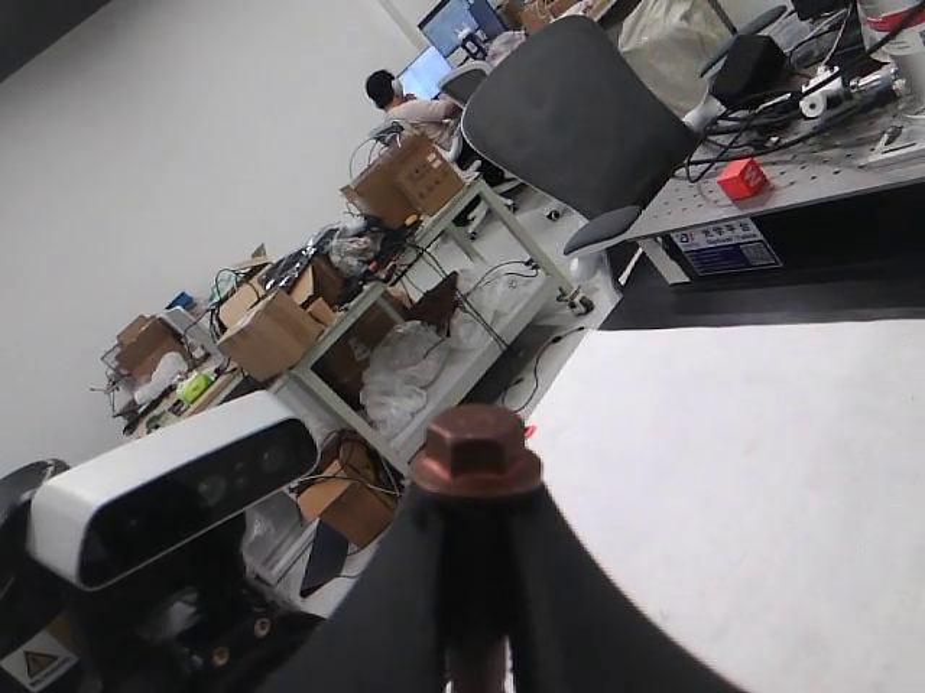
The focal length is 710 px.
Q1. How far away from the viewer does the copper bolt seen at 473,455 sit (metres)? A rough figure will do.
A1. ~0.1 m.

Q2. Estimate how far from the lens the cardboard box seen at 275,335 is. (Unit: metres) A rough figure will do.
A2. ~2.6 m.

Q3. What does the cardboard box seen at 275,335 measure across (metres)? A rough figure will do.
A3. ~0.3 m.

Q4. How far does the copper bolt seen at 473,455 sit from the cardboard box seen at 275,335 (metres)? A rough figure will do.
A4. ~2.6 m.

